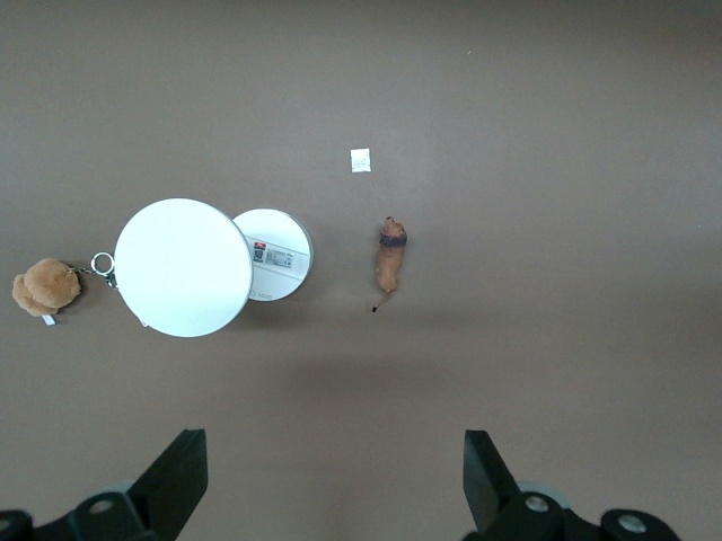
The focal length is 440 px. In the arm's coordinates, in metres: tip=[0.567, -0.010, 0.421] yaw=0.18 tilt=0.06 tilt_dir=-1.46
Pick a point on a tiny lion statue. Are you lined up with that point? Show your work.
Tiny lion statue: at (395, 237)
Spot straight below the gripper: (358, 274)
Error right in the image ≈ 0.045 m
Error up in the image ≈ 0.054 m
Image right, in the arm's axes = (cos(yaw), sin(yaw)) = (cos(0.18), sin(0.18)) = (0.984, 0.179)
Image up, in the arm's axes = (-sin(yaw), cos(yaw)) = (-0.179, 0.984)
Move = error right · image right + error up · image up = 0.045 · (0.984, 0.179) + 0.054 · (-0.179, 0.984) = (0.035, 0.061) m
Target = tip + move = (0.567, -0.010) + (0.035, 0.061) = (0.602, 0.051) m
Distance to move = √(0.035² + 0.061²) = 0.070 m
Lined up (within 0.02 m)? 0.070 ≥ 0.02, so no
